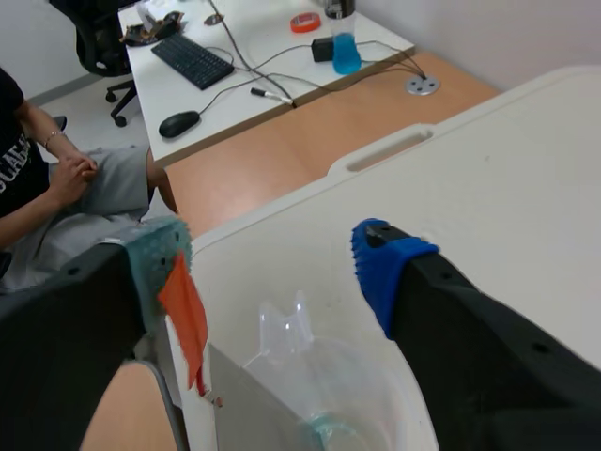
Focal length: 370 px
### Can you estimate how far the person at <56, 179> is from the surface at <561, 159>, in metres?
Around 1.087 meters, point to point.

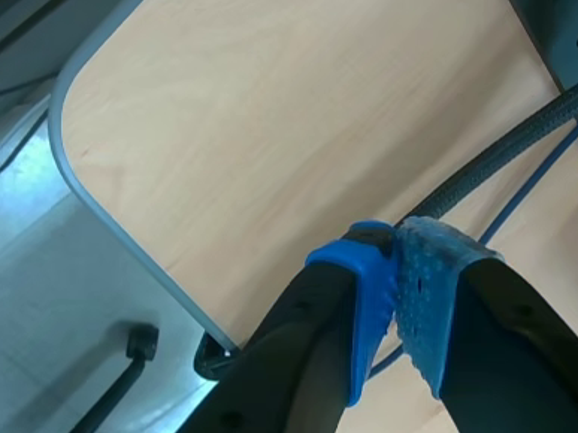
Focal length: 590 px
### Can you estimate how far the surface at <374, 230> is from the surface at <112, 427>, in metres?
Around 1.239 meters, point to point.

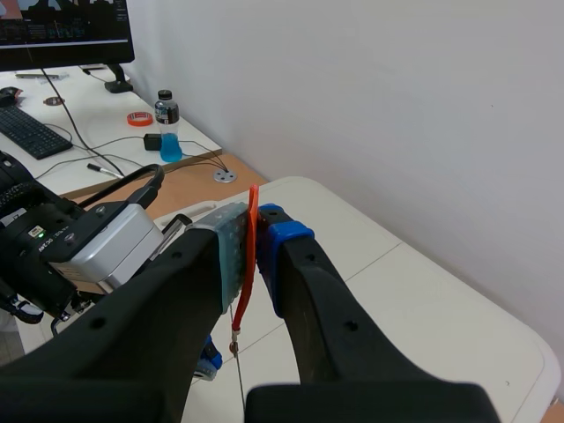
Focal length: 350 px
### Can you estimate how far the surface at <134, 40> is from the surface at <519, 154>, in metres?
Around 1.520 meters, point to point.

